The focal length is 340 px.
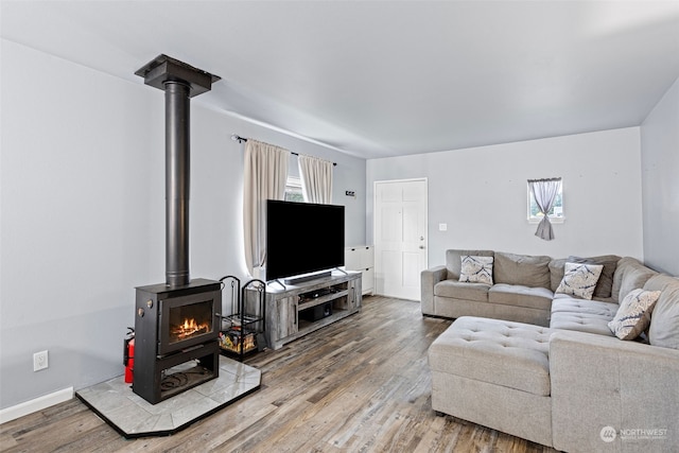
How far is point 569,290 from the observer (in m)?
3.88

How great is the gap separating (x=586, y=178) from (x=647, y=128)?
0.83 metres

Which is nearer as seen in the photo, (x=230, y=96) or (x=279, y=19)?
(x=279, y=19)

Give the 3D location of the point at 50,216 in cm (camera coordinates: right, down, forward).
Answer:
(-207, -7, 242)

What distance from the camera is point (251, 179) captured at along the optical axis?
386 cm

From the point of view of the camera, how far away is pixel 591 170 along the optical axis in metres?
4.36

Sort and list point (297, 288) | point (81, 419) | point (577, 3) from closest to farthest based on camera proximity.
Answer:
point (577, 3), point (81, 419), point (297, 288)

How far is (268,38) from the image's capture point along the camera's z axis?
85.0 inches

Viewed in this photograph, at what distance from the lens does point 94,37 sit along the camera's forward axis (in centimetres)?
217

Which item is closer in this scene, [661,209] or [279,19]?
[279,19]

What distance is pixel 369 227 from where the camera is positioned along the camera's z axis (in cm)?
618

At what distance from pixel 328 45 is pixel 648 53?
225cm

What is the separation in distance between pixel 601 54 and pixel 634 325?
186cm

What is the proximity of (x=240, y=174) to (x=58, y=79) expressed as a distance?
1.71m

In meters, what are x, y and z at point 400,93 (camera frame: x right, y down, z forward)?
(0.56, -1.21, 3.08)

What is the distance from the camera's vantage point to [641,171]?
13.4 ft

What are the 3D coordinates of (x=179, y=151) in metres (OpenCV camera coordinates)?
(-1.27, -0.60, 2.67)

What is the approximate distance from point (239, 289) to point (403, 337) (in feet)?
6.28

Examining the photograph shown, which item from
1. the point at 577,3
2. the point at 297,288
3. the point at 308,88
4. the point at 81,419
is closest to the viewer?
the point at 577,3

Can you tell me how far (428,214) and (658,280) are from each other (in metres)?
3.32

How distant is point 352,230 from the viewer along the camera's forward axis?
19.2 ft

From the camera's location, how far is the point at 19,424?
7.14 feet

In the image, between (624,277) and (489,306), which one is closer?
(624,277)
